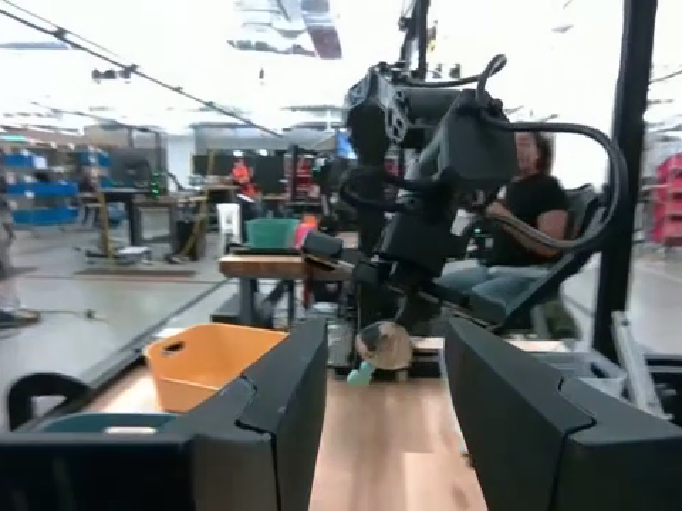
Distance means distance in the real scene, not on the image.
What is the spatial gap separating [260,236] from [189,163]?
159.63 inches

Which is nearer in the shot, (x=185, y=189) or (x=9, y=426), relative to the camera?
(x=9, y=426)

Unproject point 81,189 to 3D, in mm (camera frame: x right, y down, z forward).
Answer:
(-3093, -789, 5527)

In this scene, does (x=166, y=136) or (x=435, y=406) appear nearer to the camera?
(x=435, y=406)

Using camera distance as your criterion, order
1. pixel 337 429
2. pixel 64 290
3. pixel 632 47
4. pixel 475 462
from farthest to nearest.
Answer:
1. pixel 64 290
2. pixel 632 47
3. pixel 337 429
4. pixel 475 462

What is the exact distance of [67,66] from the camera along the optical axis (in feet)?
16.736

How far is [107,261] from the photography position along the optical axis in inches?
220.21

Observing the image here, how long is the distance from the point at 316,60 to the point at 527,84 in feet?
7.573

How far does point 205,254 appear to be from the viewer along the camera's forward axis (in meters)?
6.045

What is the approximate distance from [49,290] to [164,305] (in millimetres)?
1430

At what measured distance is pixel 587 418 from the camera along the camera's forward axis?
0.198ft

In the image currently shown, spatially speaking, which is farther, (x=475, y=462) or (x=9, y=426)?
(x=9, y=426)

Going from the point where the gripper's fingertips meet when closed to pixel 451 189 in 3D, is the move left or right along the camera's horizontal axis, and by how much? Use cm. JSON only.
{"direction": "right", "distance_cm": 7.5}

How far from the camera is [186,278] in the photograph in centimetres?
508.8

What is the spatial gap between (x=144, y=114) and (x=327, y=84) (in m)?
2.198

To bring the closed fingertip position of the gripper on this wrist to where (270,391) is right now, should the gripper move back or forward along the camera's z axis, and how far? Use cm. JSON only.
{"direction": "back", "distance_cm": 4.1}

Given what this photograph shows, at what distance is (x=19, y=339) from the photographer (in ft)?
10.883

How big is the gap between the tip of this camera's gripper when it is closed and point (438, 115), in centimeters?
36.0

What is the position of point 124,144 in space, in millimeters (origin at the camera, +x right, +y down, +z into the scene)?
(-2594, -1337, 5551)

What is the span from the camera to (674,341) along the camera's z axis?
2.934 metres

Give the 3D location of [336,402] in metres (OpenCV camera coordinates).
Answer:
(-0.006, 0.202, 0.630)

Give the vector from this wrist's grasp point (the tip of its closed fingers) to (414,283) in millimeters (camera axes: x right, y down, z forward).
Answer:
(50, 4, 281)

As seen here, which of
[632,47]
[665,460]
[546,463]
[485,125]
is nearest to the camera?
[665,460]

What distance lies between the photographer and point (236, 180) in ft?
18.058

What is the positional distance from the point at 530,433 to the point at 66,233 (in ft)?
22.183

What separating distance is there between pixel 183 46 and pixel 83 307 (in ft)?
10.145

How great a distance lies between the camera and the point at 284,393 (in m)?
0.067
